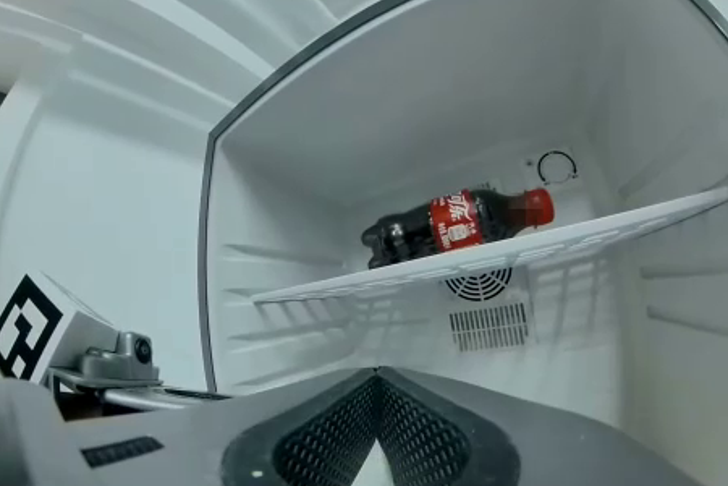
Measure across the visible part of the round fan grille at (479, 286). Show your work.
True size ≈ 6.4 cm
Endpoints: (452, 292), (508, 281)
Size in the image = √((508 - 452)² + (292 - 281)²) = 57 px
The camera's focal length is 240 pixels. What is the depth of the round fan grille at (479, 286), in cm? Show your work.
Distance = focal length · true size / size in the image = 240 · 6.4 / 57 = 26.9 cm
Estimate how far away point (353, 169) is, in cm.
28.9
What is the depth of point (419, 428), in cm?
7.2
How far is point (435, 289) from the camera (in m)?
0.298
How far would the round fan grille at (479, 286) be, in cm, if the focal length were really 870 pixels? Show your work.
Distance = focal length · true size / size in the image = 870 · 6.4 / 57 = 97.7 cm
